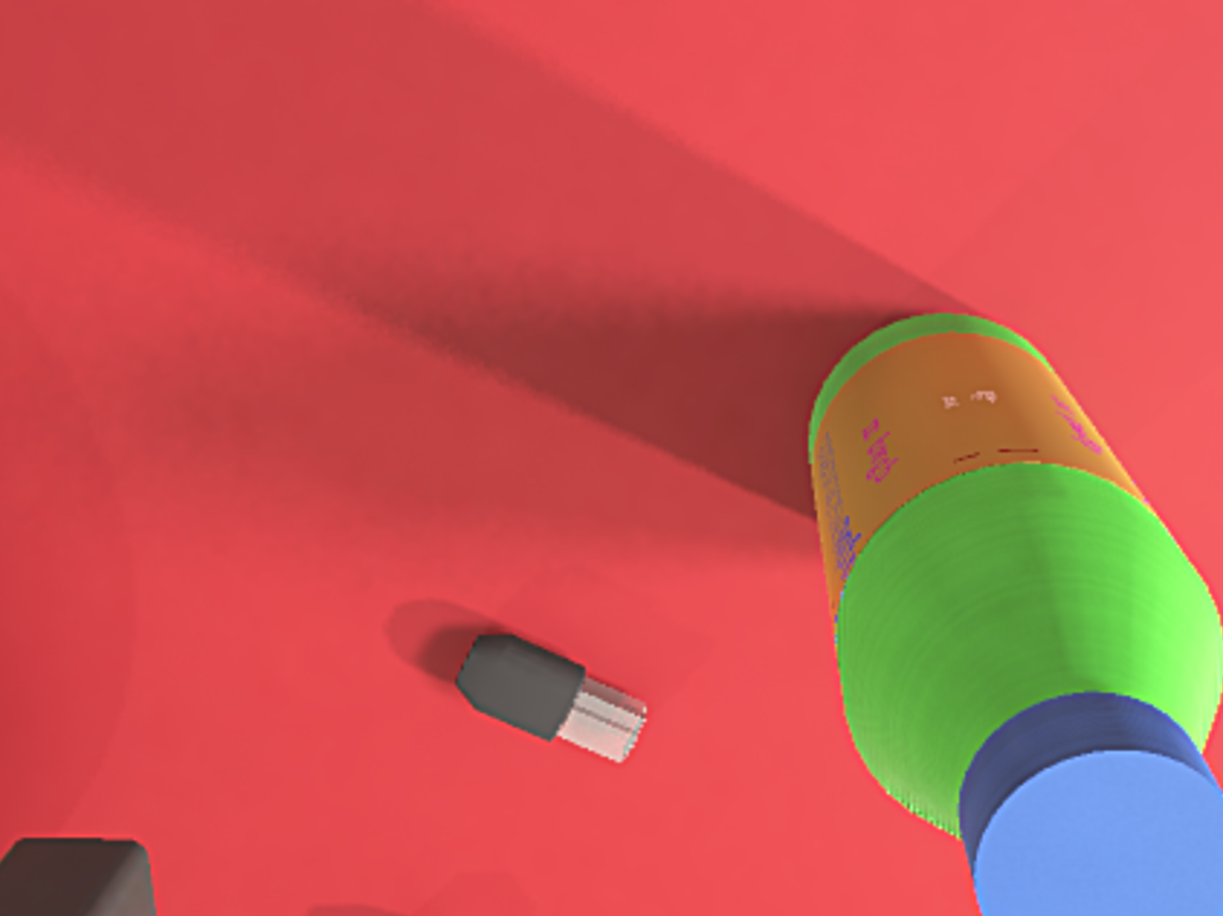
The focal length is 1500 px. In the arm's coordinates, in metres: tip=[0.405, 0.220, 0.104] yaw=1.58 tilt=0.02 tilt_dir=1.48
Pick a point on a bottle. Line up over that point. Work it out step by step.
Bottle: at (1024, 647)
Where the gripper would land: (742, 279)
Error right in the picture ≈ 0.034 m
Error up in the picture ≈ -0.018 m
Picture right, in the arm's axes = (cos(yaw), sin(yaw)) = (cos(1.58), sin(1.58)) = (-0.009, 1.000)
Picture up, in the arm's axes = (-sin(yaw), cos(yaw)) = (-1.000, -0.009)
Move = error right × picture right + error up × picture up = 0.034 × (-0.009, 1.000) + (-0.018) × (-1.000, -0.009) = (0.018, 0.034) m
Target = tip + move = (0.405, 0.220) + (0.018, 0.034) = (0.423, 0.254) m
Distance to move = √(0.018² + 0.034²) = 0.038 m
Lined up already (within 0.02 m)? 0.038 ≥ 0.02, so no
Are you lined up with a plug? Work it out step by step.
Plug: at (549, 697)
Where the gripper would land: (742, 279)
Error right in the picture ≈ -0.039 m
Error up in the picture ≈ -0.085 m
Picture right, in the arm's axes = (cos(yaw), sin(yaw)) = (cos(1.58), sin(1.58)) = (-0.009, 1.000)
Picture up, in the arm's axes = (-sin(yaw), cos(yaw)) = (-1.000, -0.009)
Move = error right × picture right + error up × picture up = -0.039 × (-0.009, 1.000) + (-0.085) × (-1.000, -0.009) = (0.085, -0.038) m
Target = tip + move = (0.405, 0.220) + (0.085, -0.038) = (0.490, 0.182) m
Distance to move = √(0.085² + (-0.038)²) = 0.093 m
Lined up (within 0.02 m)? 0.093 ≥ 0.02, so no
